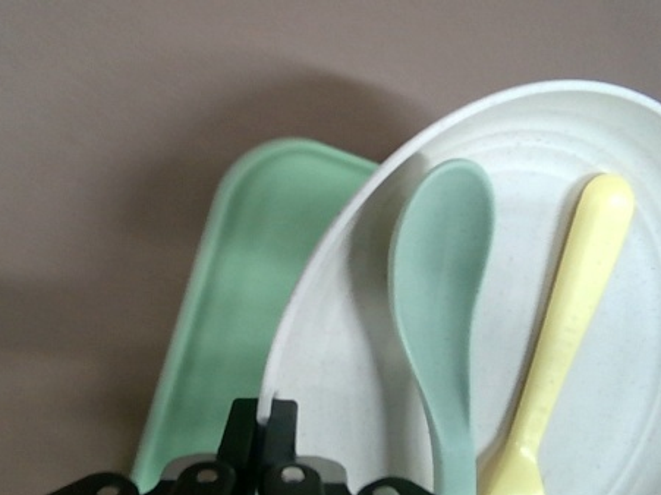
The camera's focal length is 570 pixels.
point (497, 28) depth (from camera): 266 millimeters
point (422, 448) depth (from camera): 186 millimeters
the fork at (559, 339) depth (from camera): 195 millimeters
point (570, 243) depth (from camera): 193 millimeters
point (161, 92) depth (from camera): 213 millimeters
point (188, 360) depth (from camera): 233 millimeters
